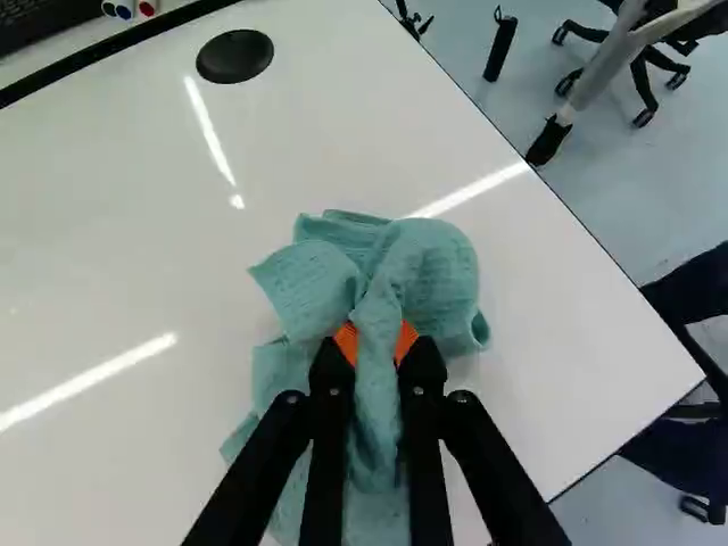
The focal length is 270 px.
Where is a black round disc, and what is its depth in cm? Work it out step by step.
Position in the image: (236, 56)
Edge pixels: (195, 63), (273, 50)
Apparent size = √((273 − 195)² + (63 − 50)²) = 79 px
True size ≈ 8.9 cm
Depth = focal length × true size ÷ apparent size = 270 × 8.9 ÷ 79 = 30.4 cm
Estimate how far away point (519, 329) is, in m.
0.21
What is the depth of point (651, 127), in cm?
127.1
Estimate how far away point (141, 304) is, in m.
0.22
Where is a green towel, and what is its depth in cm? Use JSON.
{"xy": [342, 281], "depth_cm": 15.1}
